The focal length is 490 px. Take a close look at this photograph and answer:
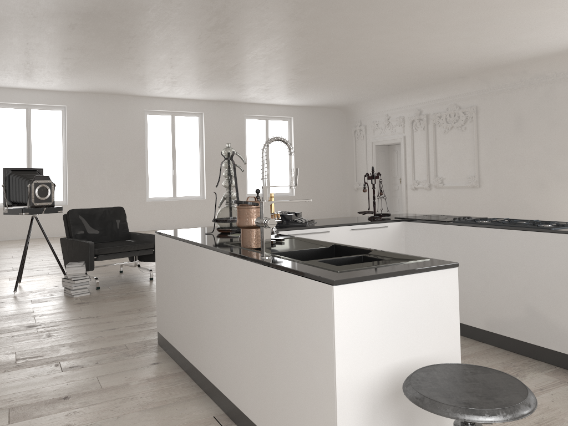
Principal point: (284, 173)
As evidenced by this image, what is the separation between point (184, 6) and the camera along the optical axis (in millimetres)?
7050

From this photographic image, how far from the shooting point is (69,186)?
12969 mm

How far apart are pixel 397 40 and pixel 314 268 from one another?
7.84 metres

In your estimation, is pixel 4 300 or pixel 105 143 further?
pixel 105 143

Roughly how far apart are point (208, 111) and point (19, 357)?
1178 centimetres

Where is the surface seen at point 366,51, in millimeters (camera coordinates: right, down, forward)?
(1643, -2432, 9780)

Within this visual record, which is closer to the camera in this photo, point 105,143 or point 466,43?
point 466,43

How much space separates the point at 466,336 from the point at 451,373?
239 cm

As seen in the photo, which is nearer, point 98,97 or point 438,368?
point 438,368

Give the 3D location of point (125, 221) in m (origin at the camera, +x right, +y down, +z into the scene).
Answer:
(-2.28, 0.68, 7.05)

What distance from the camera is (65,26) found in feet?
25.5

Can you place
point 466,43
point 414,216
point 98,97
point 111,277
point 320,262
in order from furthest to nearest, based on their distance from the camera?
point 98,97 > point 466,43 > point 111,277 > point 414,216 > point 320,262

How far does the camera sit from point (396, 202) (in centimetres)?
1611

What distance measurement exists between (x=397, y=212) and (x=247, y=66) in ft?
25.9

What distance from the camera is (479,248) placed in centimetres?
369

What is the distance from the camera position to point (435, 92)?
45.0 feet

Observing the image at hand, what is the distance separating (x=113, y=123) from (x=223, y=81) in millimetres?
3577

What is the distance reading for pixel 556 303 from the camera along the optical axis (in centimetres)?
318

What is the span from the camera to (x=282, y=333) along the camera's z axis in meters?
2.07

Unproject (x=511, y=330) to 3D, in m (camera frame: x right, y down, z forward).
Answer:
(1.61, 1.11, 3.47)

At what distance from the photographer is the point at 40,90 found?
1271cm

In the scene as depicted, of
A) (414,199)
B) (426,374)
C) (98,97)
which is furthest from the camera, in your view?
(414,199)

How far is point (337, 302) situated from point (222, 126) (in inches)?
539
